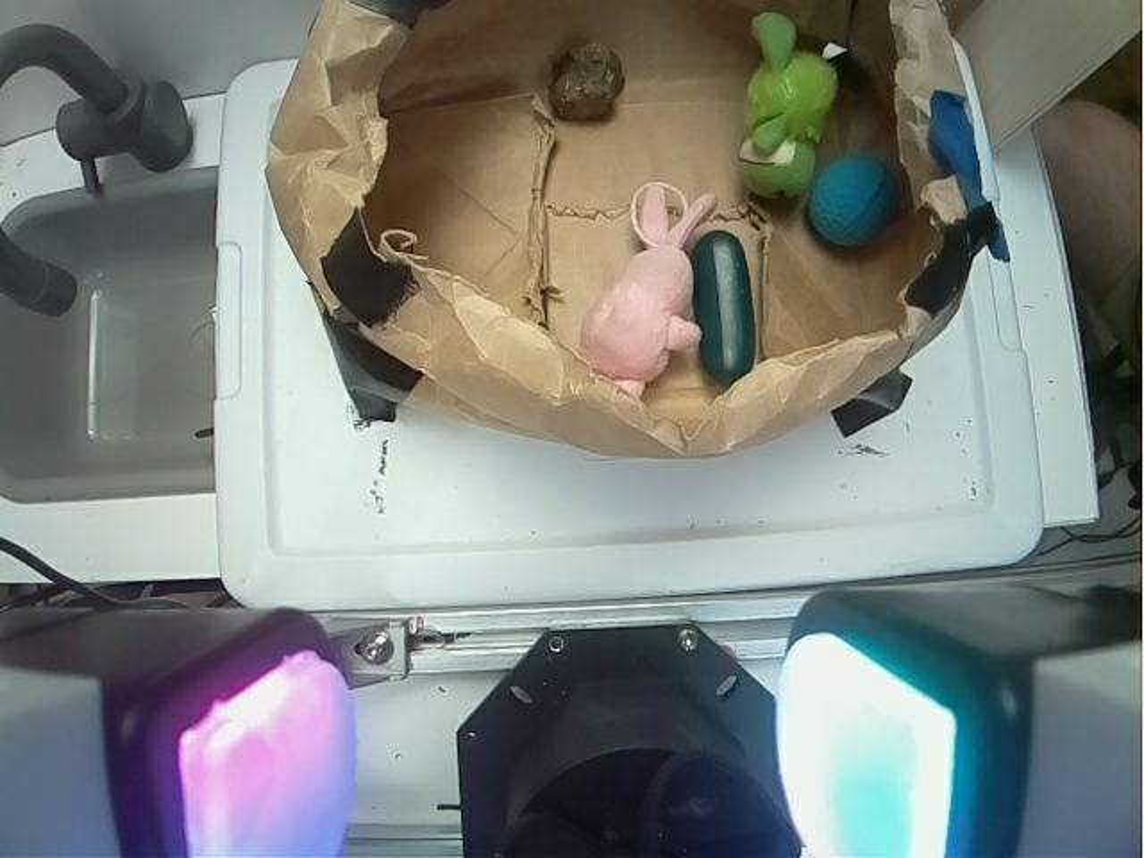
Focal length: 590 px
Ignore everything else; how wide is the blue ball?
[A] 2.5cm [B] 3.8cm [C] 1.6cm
[B] 3.8cm
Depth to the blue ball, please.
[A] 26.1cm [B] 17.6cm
[A] 26.1cm
